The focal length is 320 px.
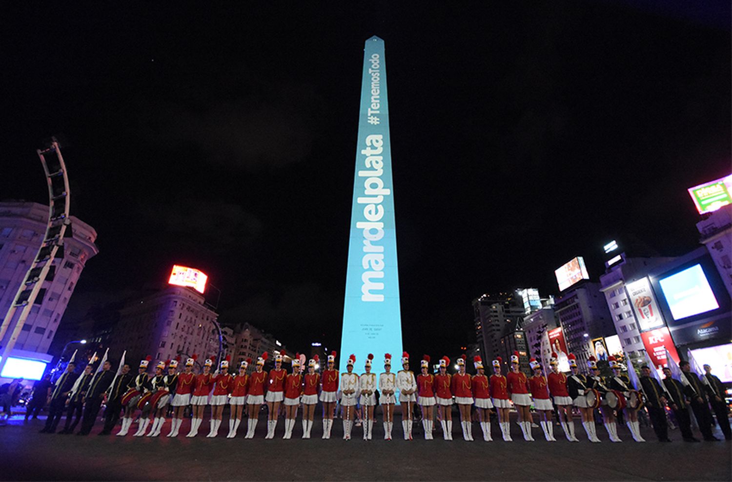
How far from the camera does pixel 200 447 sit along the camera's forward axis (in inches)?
260

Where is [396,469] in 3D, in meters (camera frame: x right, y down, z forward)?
(0.46, 3.52, 4.98)

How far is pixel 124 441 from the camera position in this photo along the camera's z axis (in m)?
7.47

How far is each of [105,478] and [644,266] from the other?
8097 cm

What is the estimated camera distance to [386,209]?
56.1 feet

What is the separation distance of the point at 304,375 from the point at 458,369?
14.6 ft

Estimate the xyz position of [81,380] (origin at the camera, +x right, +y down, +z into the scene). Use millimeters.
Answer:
(-8594, 4212, 9789)

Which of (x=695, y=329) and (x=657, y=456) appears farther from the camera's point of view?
(x=695, y=329)

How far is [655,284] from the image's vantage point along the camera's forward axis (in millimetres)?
45031

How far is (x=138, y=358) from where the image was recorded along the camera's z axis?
67.1 m

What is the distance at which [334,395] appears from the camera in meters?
8.77

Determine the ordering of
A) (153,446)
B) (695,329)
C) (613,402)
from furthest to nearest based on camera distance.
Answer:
(695,329) → (613,402) → (153,446)

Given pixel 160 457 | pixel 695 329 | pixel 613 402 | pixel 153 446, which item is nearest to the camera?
pixel 160 457

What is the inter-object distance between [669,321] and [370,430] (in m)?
53.6

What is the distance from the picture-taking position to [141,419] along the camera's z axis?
8.81 meters

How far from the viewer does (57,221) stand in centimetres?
1060

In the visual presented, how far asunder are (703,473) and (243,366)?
9852 mm

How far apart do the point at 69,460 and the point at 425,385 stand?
738 cm

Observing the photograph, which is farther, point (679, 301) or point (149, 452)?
point (679, 301)

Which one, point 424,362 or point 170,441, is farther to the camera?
point 424,362

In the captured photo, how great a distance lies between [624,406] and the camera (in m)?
8.39

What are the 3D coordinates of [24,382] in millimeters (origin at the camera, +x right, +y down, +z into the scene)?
(-32402, 13410, 30734)

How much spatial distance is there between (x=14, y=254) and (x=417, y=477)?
224 feet
